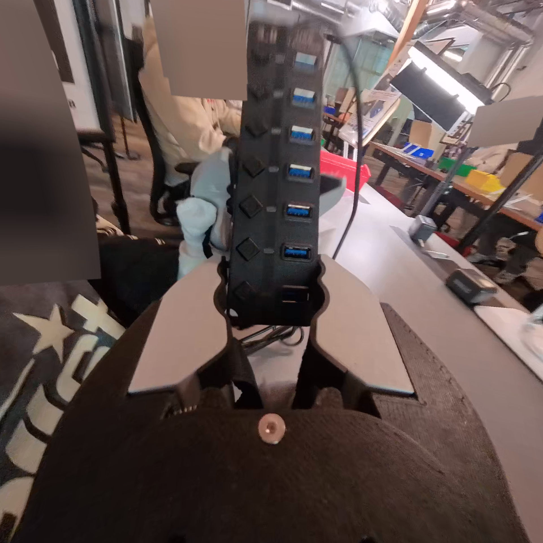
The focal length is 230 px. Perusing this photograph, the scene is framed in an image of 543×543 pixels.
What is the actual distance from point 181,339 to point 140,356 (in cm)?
1.2

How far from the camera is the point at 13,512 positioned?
0.150 m

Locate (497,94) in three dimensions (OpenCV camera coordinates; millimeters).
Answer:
(4172, -3279, 4209)

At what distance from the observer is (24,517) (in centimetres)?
4.1

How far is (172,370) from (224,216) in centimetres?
10.5

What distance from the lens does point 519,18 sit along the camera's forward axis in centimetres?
389.8

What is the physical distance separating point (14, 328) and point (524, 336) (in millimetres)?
757

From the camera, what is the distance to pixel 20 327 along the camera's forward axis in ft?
0.565

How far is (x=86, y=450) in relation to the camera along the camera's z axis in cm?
4.9

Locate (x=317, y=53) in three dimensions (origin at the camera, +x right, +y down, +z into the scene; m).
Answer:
(0.024, -0.116, 0.121)

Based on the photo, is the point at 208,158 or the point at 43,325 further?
the point at 43,325

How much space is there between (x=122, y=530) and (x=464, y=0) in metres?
5.890

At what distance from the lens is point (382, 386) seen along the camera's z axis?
6.2cm

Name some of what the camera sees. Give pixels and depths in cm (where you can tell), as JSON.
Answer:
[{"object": "small black box", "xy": [470, 286], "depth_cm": 50.2}, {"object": "grey table", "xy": [396, 293], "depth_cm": 47.5}, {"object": "red bin", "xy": [344, 170]}, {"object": "long black USB hub", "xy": [276, 182], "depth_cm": 11.7}, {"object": "grey adapter", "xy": [421, 232], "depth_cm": 69.0}]

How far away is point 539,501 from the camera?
247 mm

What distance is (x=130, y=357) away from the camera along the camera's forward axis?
0.069 metres

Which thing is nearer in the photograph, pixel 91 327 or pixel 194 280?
pixel 194 280

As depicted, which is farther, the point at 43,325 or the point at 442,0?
the point at 442,0
